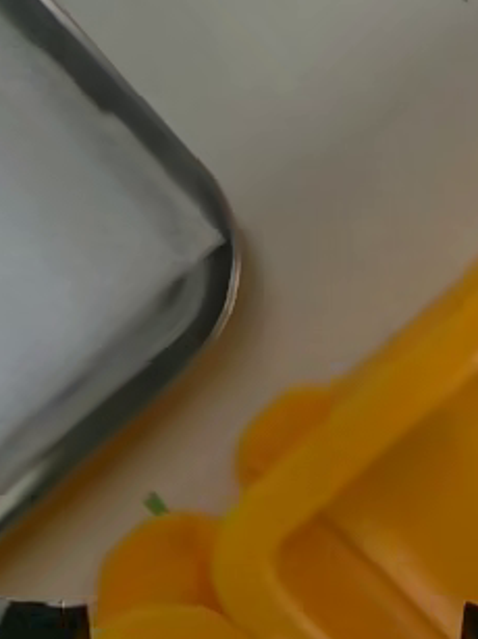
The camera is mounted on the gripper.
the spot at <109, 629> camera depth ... 21 cm
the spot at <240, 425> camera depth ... 27 cm
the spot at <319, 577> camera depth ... 27 cm
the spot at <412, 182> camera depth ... 25 cm
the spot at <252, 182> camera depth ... 25 cm
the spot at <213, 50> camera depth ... 25 cm
